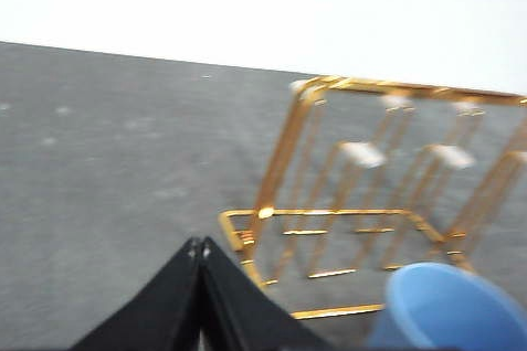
**What two moves in the plane at right angles to the fingers would put the TCP in line with the blue cup, in cm? A rough figure will do.**
15 centimeters to the right, 13 centimeters down.

**How far ahead along the tool axis is the blue cup from the TCP, in cm? A rough figure will do.**
15 centimeters.

